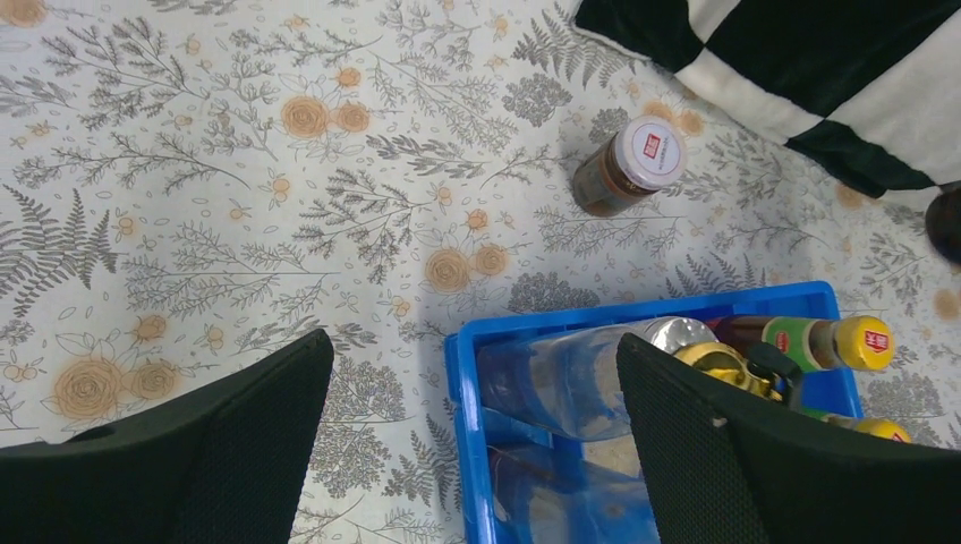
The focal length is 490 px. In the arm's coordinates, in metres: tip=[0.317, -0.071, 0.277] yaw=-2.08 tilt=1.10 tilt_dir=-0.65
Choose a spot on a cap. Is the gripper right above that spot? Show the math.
Cap: pixel (862, 334)
Where the gripper would land: (393, 363)
Error right in the image ≈ 0.256 m
Error up in the image ≈ 0.013 m
Image right, in the arm's axes = (cos(yaw), sin(yaw)) = (cos(-2.08), sin(-2.08)) = (-0.487, -0.873)
Image up, in the arm's axes = (-sin(yaw), cos(yaw)) = (0.873, -0.487)
Move = error right * image right + error up * image up = 0.256 * (-0.487, -0.873) + 0.013 * (0.873, -0.487) = (-0.113, -0.230) m
Target = tip + move = (0.317, -0.071) + (-0.113, -0.230) = (0.204, -0.301) m
Distance to move = sqrt((-0.113)^2 + (-0.230)^2) = 0.256 m
Lined up (within 0.02 m)? 0.256 >= 0.02, so no
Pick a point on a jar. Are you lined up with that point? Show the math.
Jar: pixel (635, 164)
Where the gripper would land: (393, 363)
Error right in the image ≈ 0.175 m
Error up in the image ≈ 0.154 m
Image right, in the arm's axes = (cos(yaw), sin(yaw)) = (cos(-2.08), sin(-2.08)) = (-0.487, -0.873)
Image up, in the arm's axes = (-sin(yaw), cos(yaw)) = (0.873, -0.487)
Move = error right * image right + error up * image up = 0.175 * (-0.487, -0.873) + 0.154 * (0.873, -0.487) = (0.049, -0.228) m
Target = tip + move = (0.317, -0.071) + (0.049, -0.228) = (0.366, -0.299) m
Distance to move = sqrt(0.049^2 + (-0.228)^2) = 0.233 m
Lined up (within 0.02 m)? 0.233 >= 0.02, so no
